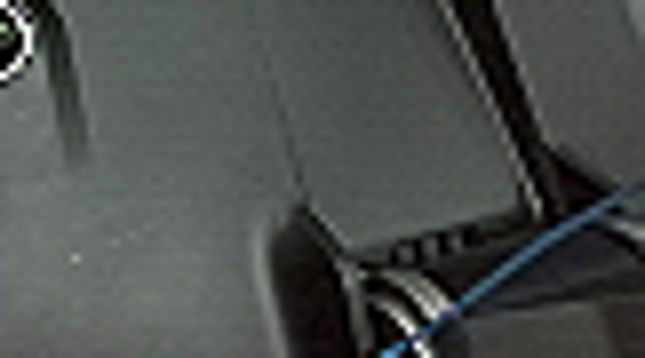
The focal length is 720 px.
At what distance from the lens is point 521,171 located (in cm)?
55.9

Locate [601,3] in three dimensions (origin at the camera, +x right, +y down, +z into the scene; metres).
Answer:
(0.224, -0.143, 0.597)

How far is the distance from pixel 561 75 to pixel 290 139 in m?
0.223

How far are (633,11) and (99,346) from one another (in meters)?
0.489

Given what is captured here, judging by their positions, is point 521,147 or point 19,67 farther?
point 521,147

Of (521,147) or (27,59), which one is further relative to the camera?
(521,147)

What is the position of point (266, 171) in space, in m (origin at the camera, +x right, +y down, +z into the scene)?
(-0.036, -0.005, 0.456)

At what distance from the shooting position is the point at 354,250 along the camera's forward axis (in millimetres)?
490

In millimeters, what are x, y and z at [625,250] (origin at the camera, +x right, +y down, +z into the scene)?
(168, 39, 428)

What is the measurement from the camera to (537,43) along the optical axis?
563 millimetres

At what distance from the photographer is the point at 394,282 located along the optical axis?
16.31 inches

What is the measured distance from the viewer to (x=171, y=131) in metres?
0.441

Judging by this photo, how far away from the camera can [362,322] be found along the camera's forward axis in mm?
419

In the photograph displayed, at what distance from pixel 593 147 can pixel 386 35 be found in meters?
0.176

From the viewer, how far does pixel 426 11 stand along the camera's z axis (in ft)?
1.857

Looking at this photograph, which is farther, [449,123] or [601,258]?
[449,123]

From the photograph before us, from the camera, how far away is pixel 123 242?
0.421 metres

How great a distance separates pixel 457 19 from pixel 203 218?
0.271m

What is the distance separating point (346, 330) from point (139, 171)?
15.3cm

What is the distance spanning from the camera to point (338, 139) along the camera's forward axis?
508 mm

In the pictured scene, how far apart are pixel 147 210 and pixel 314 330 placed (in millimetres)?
122
